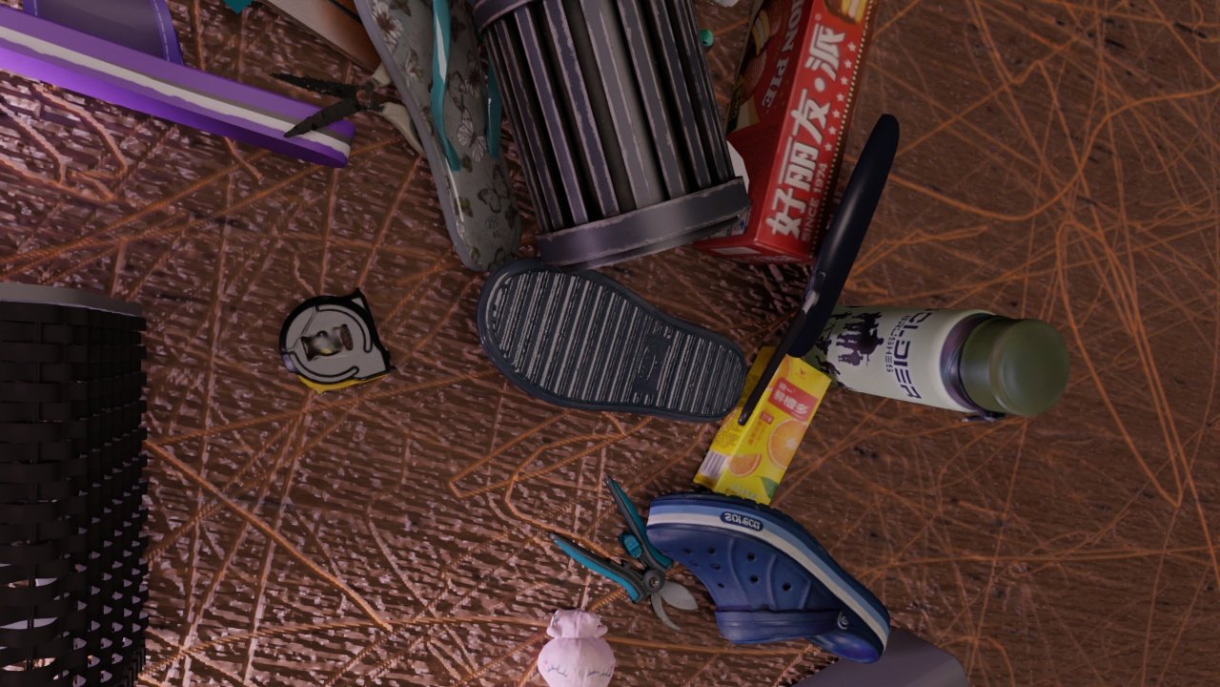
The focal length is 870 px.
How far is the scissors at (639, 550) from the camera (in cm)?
72.9
